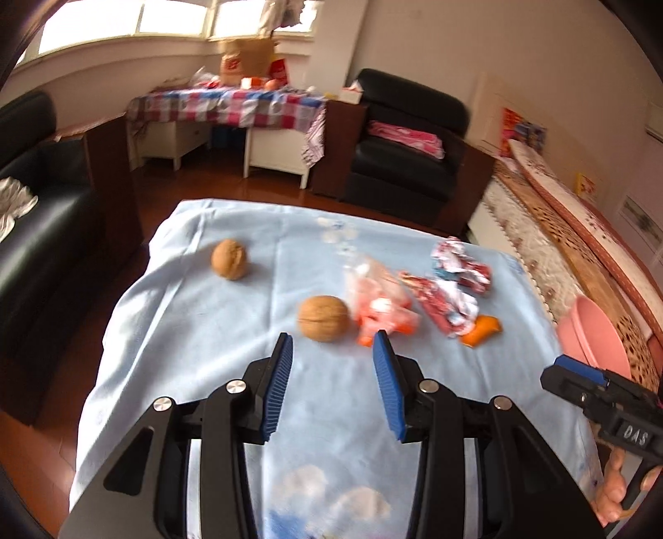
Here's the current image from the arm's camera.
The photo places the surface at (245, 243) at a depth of 253 mm.
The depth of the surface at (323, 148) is 1166 mm.
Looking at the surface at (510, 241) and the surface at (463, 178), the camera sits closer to the surface at (510, 241).
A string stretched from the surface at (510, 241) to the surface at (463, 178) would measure 428 mm.
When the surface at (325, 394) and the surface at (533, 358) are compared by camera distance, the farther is the surface at (533, 358).
